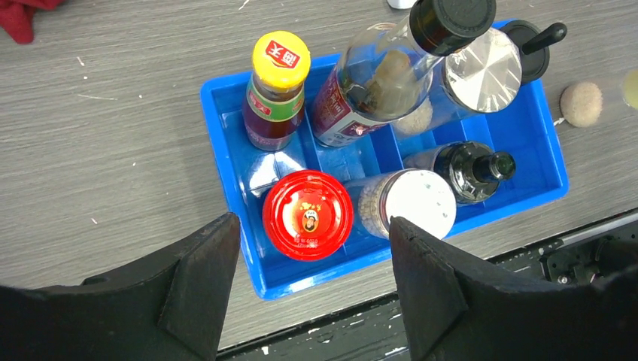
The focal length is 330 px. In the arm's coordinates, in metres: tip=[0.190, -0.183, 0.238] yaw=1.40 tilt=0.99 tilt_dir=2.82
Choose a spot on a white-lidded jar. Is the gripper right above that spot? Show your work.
White-lidded jar: at (408, 193)
Spot straight below the gripper: (288, 218)
Gap right in the picture ~ 0.084 m
Gap up in the picture ~ 0.019 m
Picture right, in the arm's axes = (cos(yaw), sin(yaw)) = (cos(1.40), sin(1.40)) = (0.170, 0.985)
Picture up, in the arm's axes = (-sin(yaw), cos(yaw)) = (-0.985, 0.170)
Move = gap right * picture right + gap up * picture up = 0.084 * (0.170, 0.985) + 0.019 * (-0.985, 0.170) = (-0.004, 0.086) m
Target = tip + move = (0.190, -0.183) + (-0.004, 0.086) = (0.186, -0.097) m
Distance to move = sqrt((-0.004)**2 + 0.086**2) = 0.086 m
Lined up (within 0.02 m)? 0.086 >= 0.02, so no
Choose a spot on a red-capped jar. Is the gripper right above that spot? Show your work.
Red-capped jar: at (308, 210)
Spot straight below the gripper: (288, 218)
Gap right in the picture ~ 0.014 m
Gap up in the picture ~ 0.006 m
Picture right, in the arm's axes = (cos(yaw), sin(yaw)) = (cos(1.40), sin(1.40)) = (0.170, 0.985)
Picture up, in the arm's axes = (-sin(yaw), cos(yaw)) = (-0.985, 0.170)
Move = gap right * picture right + gap up * picture up = 0.014 * (0.170, 0.985) + 0.006 * (-0.985, 0.170) = (-0.004, 0.015) m
Target = tip + move = (0.190, -0.183) + (-0.004, 0.015) = (0.186, -0.168) m
Distance to move = sqrt((-0.004)**2 + 0.015**2) = 0.016 m
Lined up (within 0.02 m)? 0.016 < 0.02, so yes
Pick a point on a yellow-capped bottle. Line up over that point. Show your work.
Yellow-capped bottle: at (273, 101)
Spot straight below the gripper: (288, 218)
Gap right in the picture ~ -0.015 m
Gap up in the picture ~ 0.075 m
Picture right, in the arm's axes = (cos(yaw), sin(yaw)) = (cos(1.40), sin(1.40)) = (0.170, 0.985)
Picture up, in the arm's axes = (-sin(yaw), cos(yaw)) = (-0.985, 0.170)
Move = gap right * picture right + gap up * picture up = -0.015 * (0.170, 0.985) + 0.075 * (-0.985, 0.170) = (-0.076, -0.002) m
Target = tip + move = (0.190, -0.183) + (-0.076, -0.002) = (0.114, -0.185) m
Distance to move = sqrt((-0.076)**2 + (-0.002)**2) = 0.076 m
Lined up before the move (within 0.02 m)? 0.076 >= 0.02, so no
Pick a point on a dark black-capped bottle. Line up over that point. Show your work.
Dark black-capped bottle: at (475, 168)
Spot straight below the gripper: (288, 218)
Gap right in the picture ~ 0.161 m
Gap up in the picture ~ 0.043 m
Picture right, in the arm's axes = (cos(yaw), sin(yaw)) = (cos(1.40), sin(1.40)) = (0.170, 0.985)
Picture up, in the arm's axes = (-sin(yaw), cos(yaw)) = (-0.985, 0.170)
Move = gap right * picture right + gap up * picture up = 0.161 * (0.170, 0.985) + 0.043 * (-0.985, 0.170) = (-0.015, 0.166) m
Target = tip + move = (0.190, -0.183) + (-0.015, 0.166) = (0.175, -0.017) m
Distance to move = sqrt((-0.015)**2 + 0.166**2) = 0.167 m
Lined up before the move (within 0.02 m)? 0.167 >= 0.02, so no
